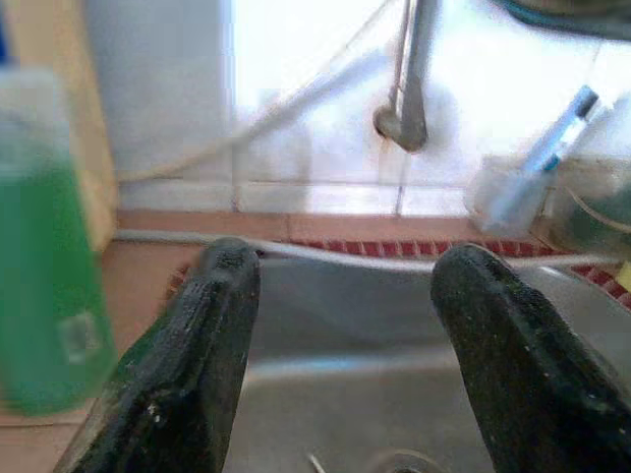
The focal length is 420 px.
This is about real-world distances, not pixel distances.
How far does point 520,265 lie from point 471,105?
0.179m

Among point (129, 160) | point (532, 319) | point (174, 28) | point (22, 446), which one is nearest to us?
point (532, 319)

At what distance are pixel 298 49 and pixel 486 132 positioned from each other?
0.228 metres

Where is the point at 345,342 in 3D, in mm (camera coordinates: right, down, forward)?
(33, 119, 462)

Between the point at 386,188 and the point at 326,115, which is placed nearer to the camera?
the point at 326,115

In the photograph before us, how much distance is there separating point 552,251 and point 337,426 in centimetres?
29.1

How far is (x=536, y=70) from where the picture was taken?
432 millimetres

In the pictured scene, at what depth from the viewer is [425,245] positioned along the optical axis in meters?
0.434

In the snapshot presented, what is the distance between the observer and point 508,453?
71 millimetres

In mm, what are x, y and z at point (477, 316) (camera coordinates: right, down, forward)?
(33, 17, 84)

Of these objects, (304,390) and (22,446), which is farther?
(304,390)

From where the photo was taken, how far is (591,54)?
1.415 ft

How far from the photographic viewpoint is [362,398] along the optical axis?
1.460ft

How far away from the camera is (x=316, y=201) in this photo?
0.470 metres

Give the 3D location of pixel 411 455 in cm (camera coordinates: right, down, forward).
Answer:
(9.3, 21.3, 39.7)

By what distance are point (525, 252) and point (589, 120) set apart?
14.2 centimetres

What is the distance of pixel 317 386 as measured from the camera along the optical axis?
44.8 cm

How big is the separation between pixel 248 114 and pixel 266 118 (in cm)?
1.8

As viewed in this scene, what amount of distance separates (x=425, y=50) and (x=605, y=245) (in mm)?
264

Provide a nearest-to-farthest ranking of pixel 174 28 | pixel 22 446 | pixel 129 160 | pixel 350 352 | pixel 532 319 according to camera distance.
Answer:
pixel 532 319 < pixel 22 446 < pixel 174 28 < pixel 129 160 < pixel 350 352

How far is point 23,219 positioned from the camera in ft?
0.569

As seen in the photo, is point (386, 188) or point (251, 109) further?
point (386, 188)

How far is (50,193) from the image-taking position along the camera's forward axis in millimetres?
178
